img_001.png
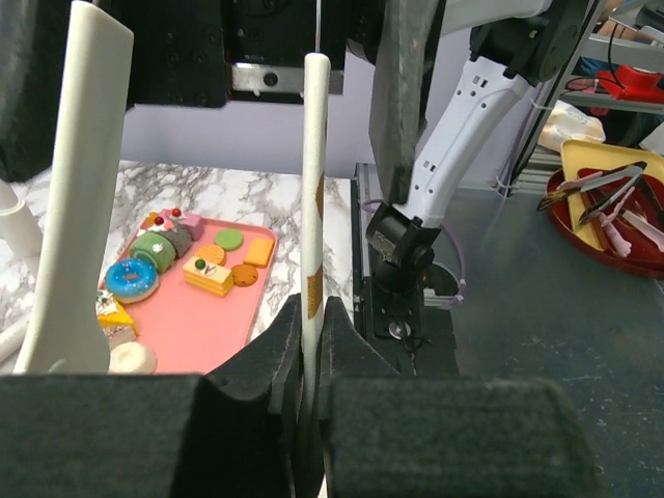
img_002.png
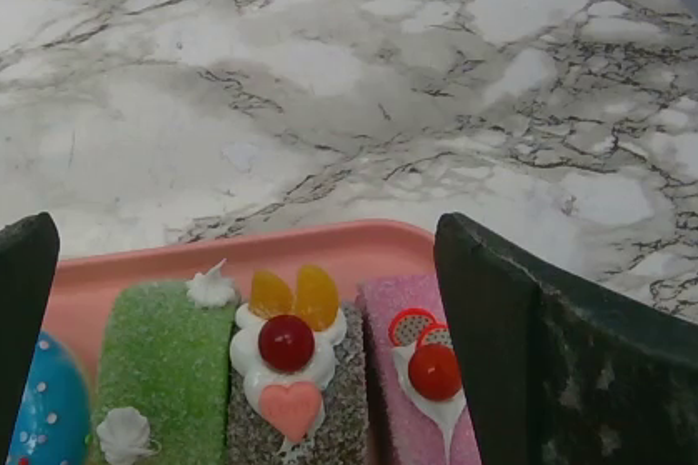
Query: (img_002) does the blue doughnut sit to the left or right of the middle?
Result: left
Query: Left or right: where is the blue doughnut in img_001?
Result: left
